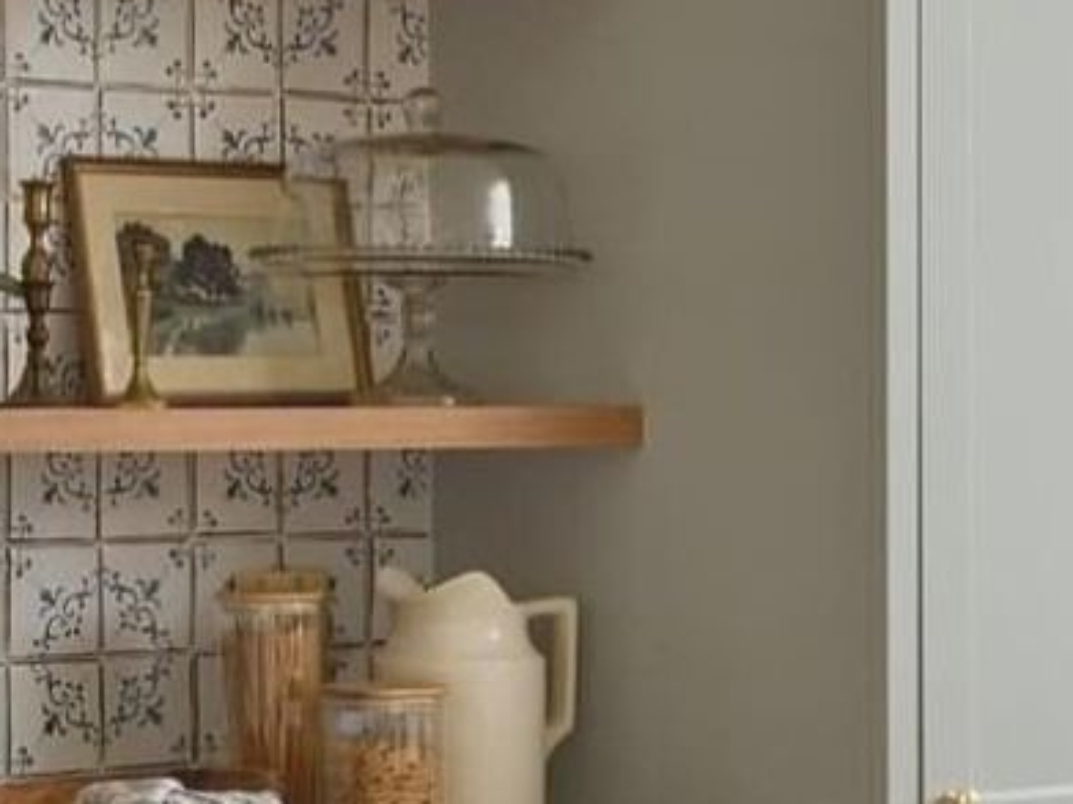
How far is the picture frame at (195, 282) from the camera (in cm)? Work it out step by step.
Edges: (72, 282), (348, 282)
Actual size ~ 23.9 cm
Apparent size = 348 - 72 = 276 px
Focal length ~ 3530 px
Depth = focal length * actual size / apparent size = 3530 * 23.9 / 276 = 305.7 cm
